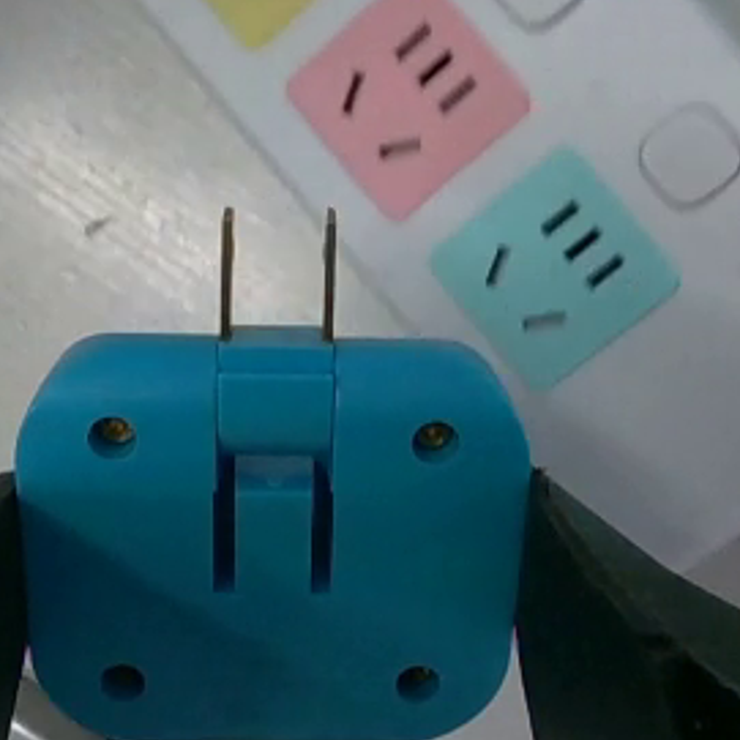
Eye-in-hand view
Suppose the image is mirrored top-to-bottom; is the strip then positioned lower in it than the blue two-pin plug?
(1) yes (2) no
(1)

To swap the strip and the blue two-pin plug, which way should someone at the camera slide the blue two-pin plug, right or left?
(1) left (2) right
(2)

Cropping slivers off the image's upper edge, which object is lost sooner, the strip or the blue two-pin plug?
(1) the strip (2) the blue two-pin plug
(1)

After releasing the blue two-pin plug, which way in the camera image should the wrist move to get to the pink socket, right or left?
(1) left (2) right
(2)

